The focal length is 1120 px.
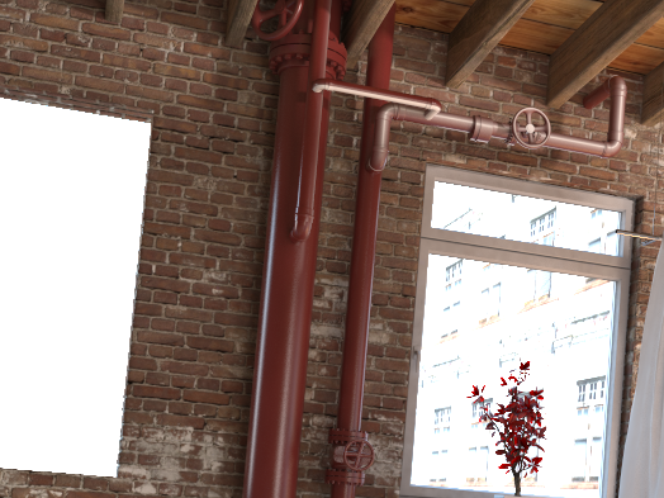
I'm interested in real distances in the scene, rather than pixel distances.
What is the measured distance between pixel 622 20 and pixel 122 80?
243 cm

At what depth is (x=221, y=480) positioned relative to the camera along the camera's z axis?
17.9ft

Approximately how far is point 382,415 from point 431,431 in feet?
1.06

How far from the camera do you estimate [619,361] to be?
6159mm

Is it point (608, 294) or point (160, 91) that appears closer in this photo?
point (160, 91)

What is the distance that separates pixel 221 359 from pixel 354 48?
168 centimetres

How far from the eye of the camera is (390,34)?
19.3ft

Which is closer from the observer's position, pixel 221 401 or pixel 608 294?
pixel 221 401

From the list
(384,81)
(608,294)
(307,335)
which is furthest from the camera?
(608,294)

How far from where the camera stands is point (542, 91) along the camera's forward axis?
20.6 feet

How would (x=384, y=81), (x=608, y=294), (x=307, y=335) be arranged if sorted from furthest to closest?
(x=608, y=294)
(x=384, y=81)
(x=307, y=335)

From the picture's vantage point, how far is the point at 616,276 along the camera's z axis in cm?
625

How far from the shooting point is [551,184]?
6286 mm

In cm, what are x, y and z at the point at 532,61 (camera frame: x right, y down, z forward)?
(110, -102, 630)

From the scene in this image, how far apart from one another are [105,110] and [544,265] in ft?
7.98

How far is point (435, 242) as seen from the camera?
604 cm

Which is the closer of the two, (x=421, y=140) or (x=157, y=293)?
(x=157, y=293)

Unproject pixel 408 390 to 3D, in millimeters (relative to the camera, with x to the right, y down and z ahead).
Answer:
(402, 741, 5841)

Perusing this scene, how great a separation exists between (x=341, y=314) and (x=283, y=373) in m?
0.59

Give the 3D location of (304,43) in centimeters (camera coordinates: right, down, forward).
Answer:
(-13, -97, 562)

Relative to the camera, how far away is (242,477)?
5482 millimetres

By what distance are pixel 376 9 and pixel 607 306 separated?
82.8 inches

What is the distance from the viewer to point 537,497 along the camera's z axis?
5.89 metres
